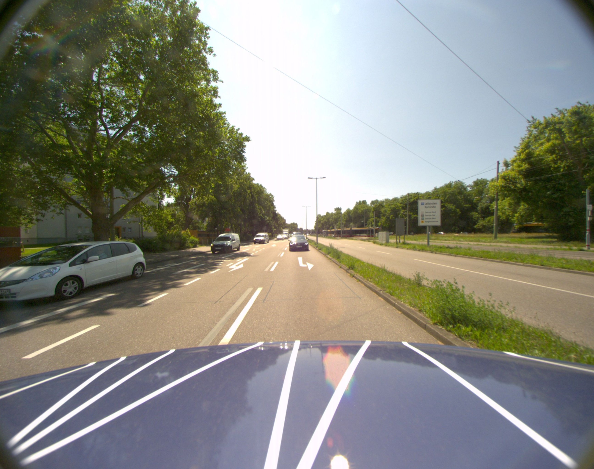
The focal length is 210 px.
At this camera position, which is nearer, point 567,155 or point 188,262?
point 188,262

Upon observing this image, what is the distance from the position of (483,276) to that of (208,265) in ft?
42.5

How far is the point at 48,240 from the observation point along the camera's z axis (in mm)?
38069

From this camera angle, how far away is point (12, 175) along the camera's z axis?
12.8 m

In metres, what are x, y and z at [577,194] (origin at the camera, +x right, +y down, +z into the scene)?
(28.85, -4.38, 21.51)

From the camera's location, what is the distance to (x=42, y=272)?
537 cm

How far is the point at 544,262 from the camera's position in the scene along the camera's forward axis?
31.9 feet

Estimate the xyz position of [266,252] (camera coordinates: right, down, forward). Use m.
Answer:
(-2.90, 1.43, 19.34)

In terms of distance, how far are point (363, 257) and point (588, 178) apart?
27495 millimetres

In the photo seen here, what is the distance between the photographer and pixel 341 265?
32.2ft

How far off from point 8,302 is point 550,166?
41.8m

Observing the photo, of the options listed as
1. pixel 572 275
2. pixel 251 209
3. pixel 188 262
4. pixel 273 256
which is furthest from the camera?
pixel 251 209

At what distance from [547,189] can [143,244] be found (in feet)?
137

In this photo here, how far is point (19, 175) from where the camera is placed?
13201 mm

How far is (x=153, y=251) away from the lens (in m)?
17.7

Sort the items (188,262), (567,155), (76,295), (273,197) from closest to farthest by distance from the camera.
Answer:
(76,295), (188,262), (567,155), (273,197)

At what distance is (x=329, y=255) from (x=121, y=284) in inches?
411

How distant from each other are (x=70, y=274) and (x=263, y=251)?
14.9 meters

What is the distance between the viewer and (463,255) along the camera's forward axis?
1343 cm

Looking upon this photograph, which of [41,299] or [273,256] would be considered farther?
[273,256]

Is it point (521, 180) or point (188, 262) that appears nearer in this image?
point (188, 262)

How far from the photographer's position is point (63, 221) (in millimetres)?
39773

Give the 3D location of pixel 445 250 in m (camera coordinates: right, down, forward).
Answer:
(10.77, 1.01, 15.28)
